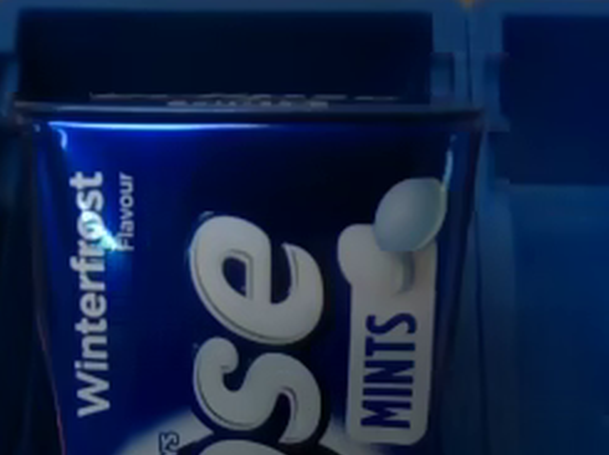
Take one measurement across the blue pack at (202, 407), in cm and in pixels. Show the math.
Real size ≈ 3.3 cm
Opposite edges: (58, 407), (431, 407)
Apparent size = 431 - 58 = 373 px
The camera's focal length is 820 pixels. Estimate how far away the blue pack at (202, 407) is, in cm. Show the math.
Depth = focal length · real size / apparent size = 820 · 3.3 / 373 = 7.3 cm
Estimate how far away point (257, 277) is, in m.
0.068
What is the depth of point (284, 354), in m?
0.069
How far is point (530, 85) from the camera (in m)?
0.188
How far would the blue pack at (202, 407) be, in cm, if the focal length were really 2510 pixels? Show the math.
Depth = focal length · real size / apparent size = 2510 · 3.3 / 373 = 22.2 cm
